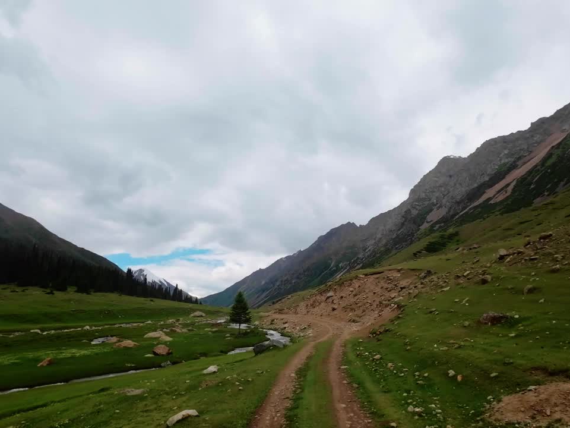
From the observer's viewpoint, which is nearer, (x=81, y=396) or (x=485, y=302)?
(x=81, y=396)

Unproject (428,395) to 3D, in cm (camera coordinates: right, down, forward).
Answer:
(855, 1075, 1888)

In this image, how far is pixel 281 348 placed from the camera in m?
47.0

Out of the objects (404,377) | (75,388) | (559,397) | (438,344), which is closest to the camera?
(559,397)

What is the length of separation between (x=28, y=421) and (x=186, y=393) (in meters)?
10.9

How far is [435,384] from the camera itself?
20394 mm

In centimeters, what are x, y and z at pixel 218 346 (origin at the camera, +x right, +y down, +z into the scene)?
(-1282, 2594, 6353)

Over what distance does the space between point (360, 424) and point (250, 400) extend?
8.09m

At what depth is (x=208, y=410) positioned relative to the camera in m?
20.0

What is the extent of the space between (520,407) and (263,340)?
2404 inches

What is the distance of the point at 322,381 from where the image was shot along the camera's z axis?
2470cm

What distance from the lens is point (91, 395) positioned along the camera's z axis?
28731 millimetres

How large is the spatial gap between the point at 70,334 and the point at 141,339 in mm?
18465

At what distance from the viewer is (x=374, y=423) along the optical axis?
15.8m

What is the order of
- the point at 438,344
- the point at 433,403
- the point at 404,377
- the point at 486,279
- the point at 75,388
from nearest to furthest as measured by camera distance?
the point at 433,403 → the point at 404,377 → the point at 438,344 → the point at 75,388 → the point at 486,279

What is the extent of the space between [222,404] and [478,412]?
48.5ft

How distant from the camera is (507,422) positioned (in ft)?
44.6

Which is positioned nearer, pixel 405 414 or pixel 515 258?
pixel 405 414

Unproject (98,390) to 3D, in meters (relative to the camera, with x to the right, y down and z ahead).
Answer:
(-17.93, 17.12, 31.73)

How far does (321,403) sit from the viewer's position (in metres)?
19.5

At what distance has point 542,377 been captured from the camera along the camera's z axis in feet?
54.4

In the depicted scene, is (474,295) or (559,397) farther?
(474,295)

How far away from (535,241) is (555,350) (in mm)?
35352
